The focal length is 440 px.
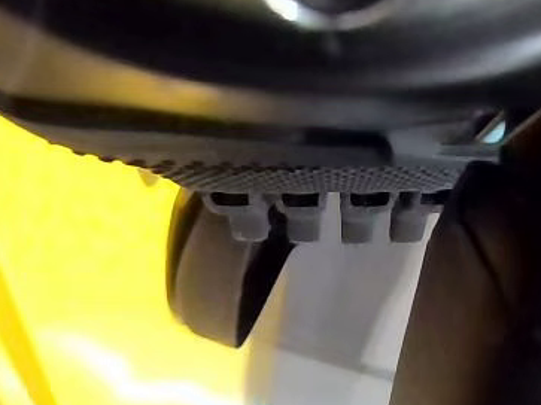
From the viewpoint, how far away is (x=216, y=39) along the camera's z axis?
5.3 centimetres

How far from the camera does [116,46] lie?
0.055 m

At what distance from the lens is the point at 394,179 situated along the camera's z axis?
0.081 meters

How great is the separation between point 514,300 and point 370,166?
0.103ft

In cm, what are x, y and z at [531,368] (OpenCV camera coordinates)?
(2.8, 1.8, 4.3)

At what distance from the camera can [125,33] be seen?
0.177ft

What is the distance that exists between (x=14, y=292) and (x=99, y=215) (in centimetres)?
3.9

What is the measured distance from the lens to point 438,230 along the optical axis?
0.212 ft

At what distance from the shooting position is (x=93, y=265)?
16.5 centimetres

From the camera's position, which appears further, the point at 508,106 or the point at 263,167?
the point at 263,167

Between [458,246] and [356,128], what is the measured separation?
2.1cm

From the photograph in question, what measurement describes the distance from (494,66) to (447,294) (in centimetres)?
3.0

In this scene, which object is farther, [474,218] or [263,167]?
[263,167]

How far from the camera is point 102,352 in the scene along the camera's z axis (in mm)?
180

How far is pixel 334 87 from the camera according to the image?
0.054 metres

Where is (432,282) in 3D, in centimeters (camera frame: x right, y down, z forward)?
(2.6, 1.3, 6.8)

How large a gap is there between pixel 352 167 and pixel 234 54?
0.091ft

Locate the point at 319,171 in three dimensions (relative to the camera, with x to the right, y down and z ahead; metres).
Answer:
(0.008, -0.005, 0.076)

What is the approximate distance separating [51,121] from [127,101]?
12 mm

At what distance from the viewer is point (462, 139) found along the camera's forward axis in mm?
59
